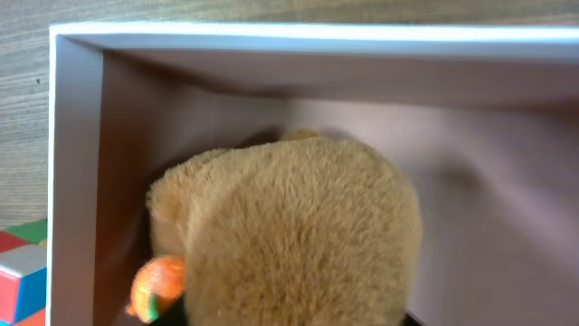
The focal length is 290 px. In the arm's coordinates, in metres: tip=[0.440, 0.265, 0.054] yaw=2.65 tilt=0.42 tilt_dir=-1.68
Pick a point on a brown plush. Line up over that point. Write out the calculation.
Brown plush: pixel (286, 215)
Where the gripper would land: (286, 269)
Offset right in the image ~ 0.004 m
Offset up in the image ~ 0.022 m
Image right, in the arm's axes = (cos(yaw), sin(yaw)) = (cos(2.65), sin(2.65)) = (-0.882, 0.472)
Image up, in the arm's axes = (-sin(yaw), cos(yaw)) = (-0.472, -0.882)
Move = offset right * image right + offset up * image up = 0.004 * (-0.882, 0.472) + 0.022 * (-0.472, -0.882) = (-0.014, -0.018) m
Goal = tip + move = (0.440, 0.265) + (-0.014, -0.018) = (0.426, 0.247) m
Distance to move = sqrt((-0.014)**2 + (-0.018)**2) = 0.023 m
Lined up before the move (within 0.02 m)? 0.023 >= 0.02, so no
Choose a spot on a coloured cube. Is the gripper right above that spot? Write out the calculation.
Coloured cube: pixel (23, 261)
Where the gripper would land: (286, 269)
Offset right in the image ~ -0.138 m
Offset up in the image ~ -0.017 m, after correcting for the viewing angle (in raw pixels, the point is above the landing spot)
Image right, in the arm's axes = (cos(yaw), sin(yaw)) = (cos(2.65), sin(2.65)) = (-0.882, 0.472)
Image up, in the arm's axes = (-sin(yaw), cos(yaw)) = (-0.472, -0.882)
Move = offset right * image right + offset up * image up = -0.138 * (-0.882, 0.472) + (-0.017) * (-0.472, -0.882) = (0.130, -0.050) m
Goal = tip + move = (0.440, 0.265) + (0.130, -0.050) = (0.570, 0.215) m
Distance to move = sqrt(0.130**2 + (-0.050)**2) = 0.139 m
Lined up (within 0.02 m)? 0.139 >= 0.02, so no
